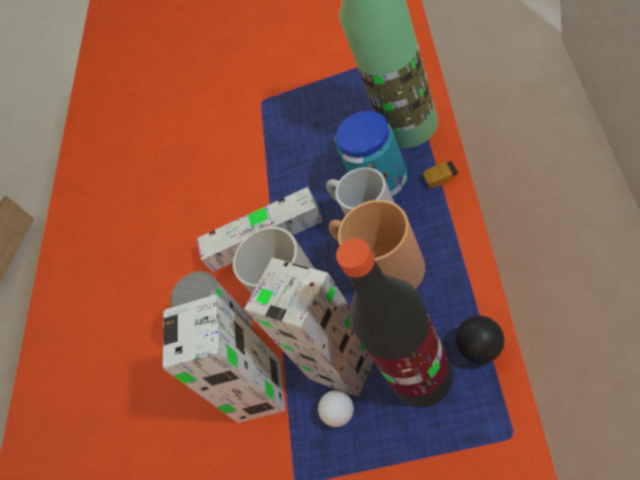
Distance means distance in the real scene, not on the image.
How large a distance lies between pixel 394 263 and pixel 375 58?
0.274 meters

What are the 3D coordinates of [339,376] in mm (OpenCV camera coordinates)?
(23, 159, 770)

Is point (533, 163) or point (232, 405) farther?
point (533, 163)

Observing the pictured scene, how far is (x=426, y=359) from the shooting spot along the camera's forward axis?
0.697 metres

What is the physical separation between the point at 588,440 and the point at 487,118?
2.867 feet

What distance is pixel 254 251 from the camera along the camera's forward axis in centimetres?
89.9

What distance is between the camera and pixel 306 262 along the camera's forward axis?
869mm

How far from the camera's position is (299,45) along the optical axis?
1.234m

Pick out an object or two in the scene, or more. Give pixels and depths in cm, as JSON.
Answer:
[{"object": "box", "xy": [222, 359], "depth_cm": 71.0}, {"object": "bottle", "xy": [395, 329], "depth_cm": 63.4}]

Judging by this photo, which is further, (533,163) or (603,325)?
(533,163)

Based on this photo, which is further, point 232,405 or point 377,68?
point 377,68

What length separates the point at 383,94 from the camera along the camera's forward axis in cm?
92.4

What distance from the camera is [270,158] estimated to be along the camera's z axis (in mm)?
1099

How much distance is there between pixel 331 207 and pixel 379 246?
0.114 m

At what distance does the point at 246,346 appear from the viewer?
781 millimetres

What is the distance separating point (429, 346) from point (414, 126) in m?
0.402

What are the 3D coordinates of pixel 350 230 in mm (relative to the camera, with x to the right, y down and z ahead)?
(40, -12, 866)

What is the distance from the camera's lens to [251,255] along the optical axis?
0.898 meters
